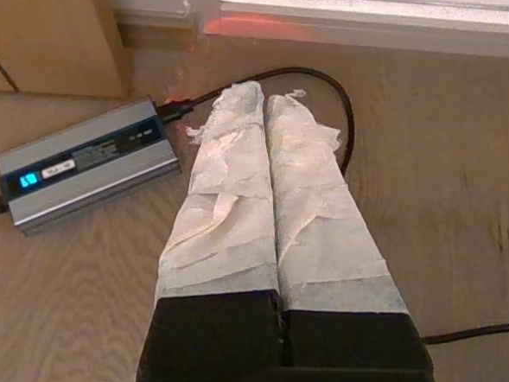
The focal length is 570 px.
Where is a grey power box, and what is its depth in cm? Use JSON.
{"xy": [86, 163], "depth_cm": 72.7}
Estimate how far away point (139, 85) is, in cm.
83.2
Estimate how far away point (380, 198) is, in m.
0.745
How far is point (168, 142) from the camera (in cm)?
73.5
